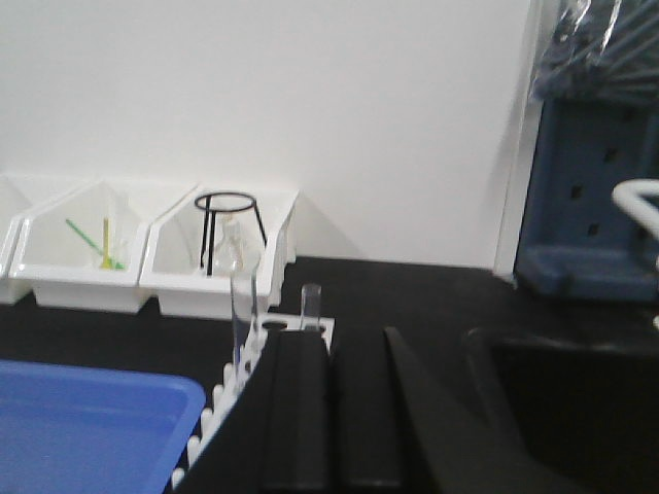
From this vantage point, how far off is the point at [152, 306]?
roughly 66.1 cm
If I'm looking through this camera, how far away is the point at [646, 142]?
roughly 69.6 cm
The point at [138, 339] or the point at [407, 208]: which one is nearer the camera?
the point at [138, 339]
